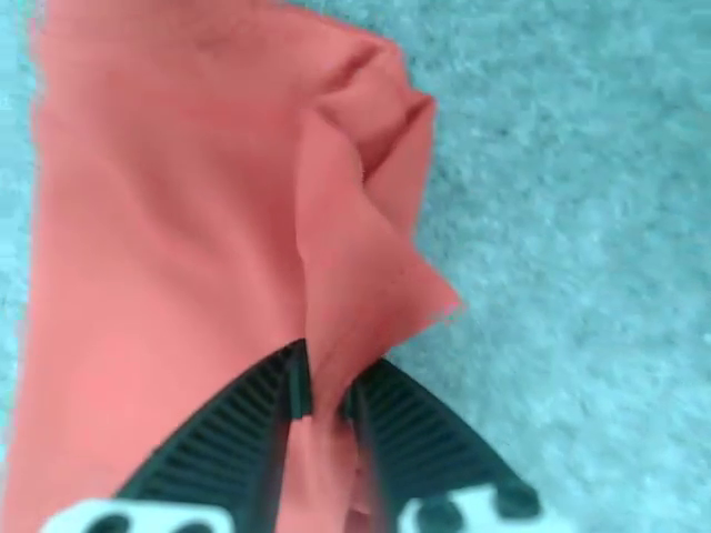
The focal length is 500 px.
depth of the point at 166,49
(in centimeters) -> 15.4 cm
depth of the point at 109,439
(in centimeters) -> 20.4 cm
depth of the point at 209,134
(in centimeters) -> 15.8 cm
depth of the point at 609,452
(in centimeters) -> 17.2 cm
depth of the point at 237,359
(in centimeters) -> 17.1 cm
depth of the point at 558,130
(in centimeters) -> 15.7 cm
